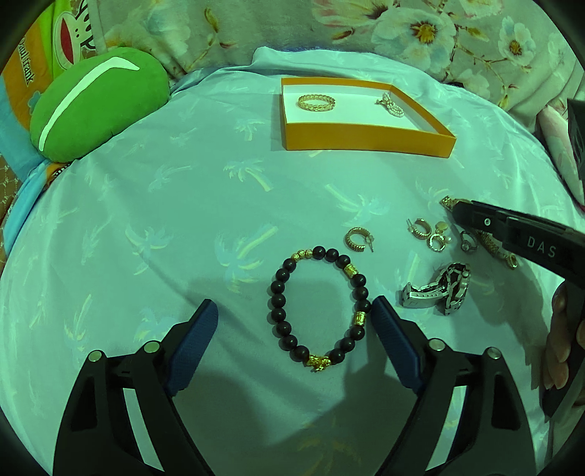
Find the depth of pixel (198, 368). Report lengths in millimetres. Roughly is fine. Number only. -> 97
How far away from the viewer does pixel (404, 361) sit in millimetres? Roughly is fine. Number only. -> 70
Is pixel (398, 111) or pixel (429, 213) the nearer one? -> pixel (429, 213)
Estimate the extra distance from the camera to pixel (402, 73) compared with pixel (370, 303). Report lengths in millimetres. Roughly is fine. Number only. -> 217
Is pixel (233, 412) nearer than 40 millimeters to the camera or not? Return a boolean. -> False
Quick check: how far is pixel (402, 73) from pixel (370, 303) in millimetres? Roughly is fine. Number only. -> 476
